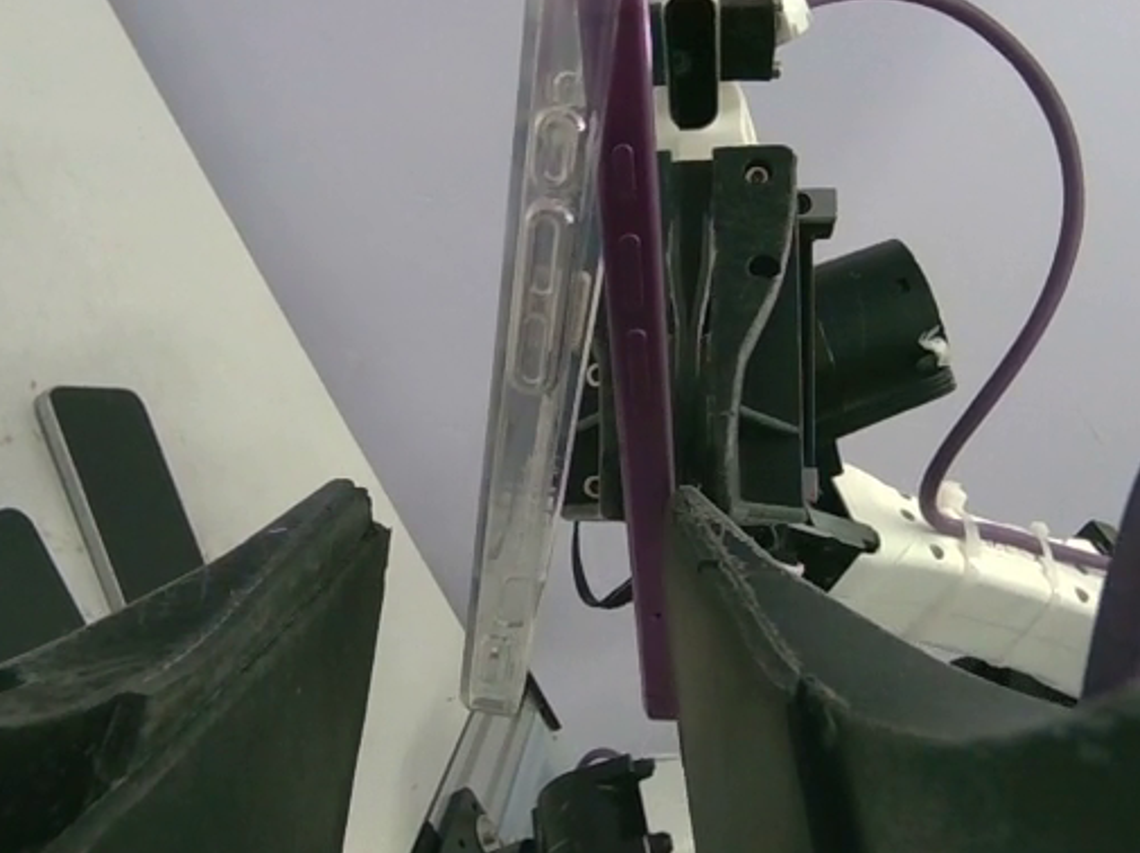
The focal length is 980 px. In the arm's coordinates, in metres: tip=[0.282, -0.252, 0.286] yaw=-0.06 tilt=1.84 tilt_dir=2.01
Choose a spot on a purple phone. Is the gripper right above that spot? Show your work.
Purple phone: pixel (628, 147)
Where the gripper would land: left of the image
Error right in the image ≈ -0.037 m (measured in the arm's xy plane; from this camera angle, the point appears right of the landing spot)
Error up in the image ≈ 0.004 m
Image right, in the arm's axes = (cos(yaw), sin(yaw)) = (cos(-0.06), sin(-0.06)) = (0.998, -0.060)
Image up, in the arm's axes = (-sin(yaw), cos(yaw)) = (0.060, 0.998)
Move = error right × image right + error up × image up = -0.037 × (0.998, -0.060) + 0.004 × (0.060, 0.998) = (-0.037, 0.006) m
Target = tip + move = (0.282, -0.252) + (-0.037, 0.006) = (0.245, -0.246) m
Length of the move = √((-0.037)² + 0.006²) = 0.037 m
Lined up (within 0.02 m)? 0.037 ≥ 0.02, so no
